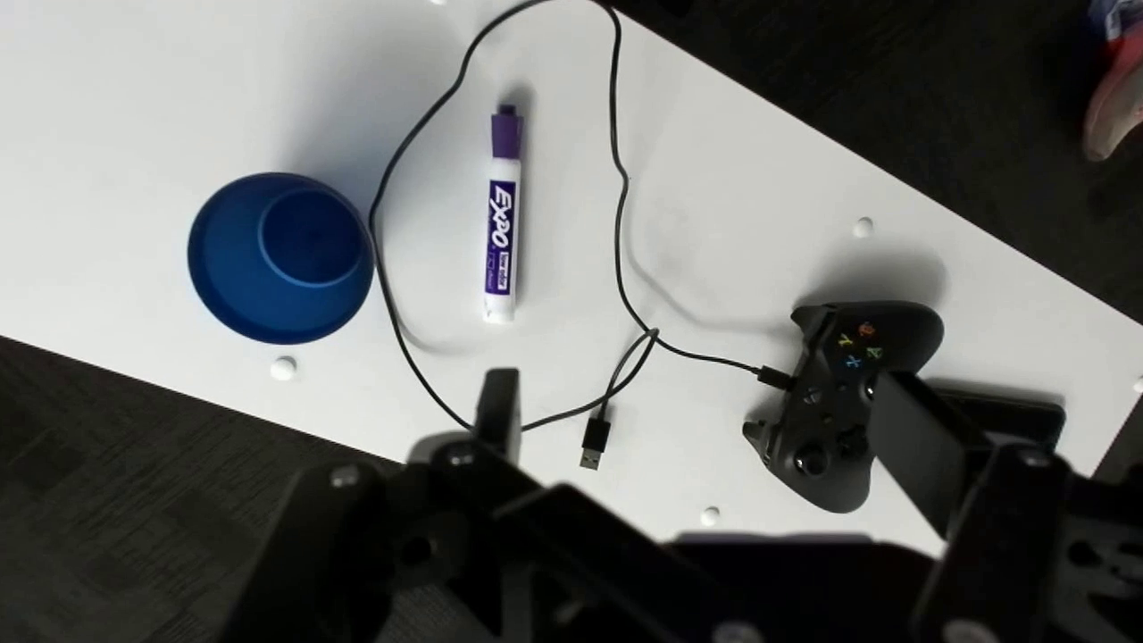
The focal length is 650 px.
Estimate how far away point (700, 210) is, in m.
0.41
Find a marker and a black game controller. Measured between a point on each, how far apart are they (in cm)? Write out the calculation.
Marker: pixel (504, 213), depth ≈ 37.4 cm
Black game controller: pixel (826, 415), depth ≈ 42.3 cm
Offset across the image ≈ 23.7 cm
Depth offset = 42.3 - 37.4 = 4.9 cm
Distance = √(offset across the image² + depth offset²) = √(23.7² + 4.9²) = 24.2 cm
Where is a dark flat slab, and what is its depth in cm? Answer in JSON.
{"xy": [1028, 415], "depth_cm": 48.3}
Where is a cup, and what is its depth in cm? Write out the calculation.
Location: (229, 259)
Edge pixels: (258, 174), (300, 343)
Size in pixels = √((300 - 258)² + (343 - 174)²) = 174 px
Physical size ≈ 7.6 cm
Distance from the camera = focal length × physical size / size in pixels = 650 × 7.6 / 174 = 28.4 cm
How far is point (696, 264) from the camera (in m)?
0.42
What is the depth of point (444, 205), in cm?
37.8
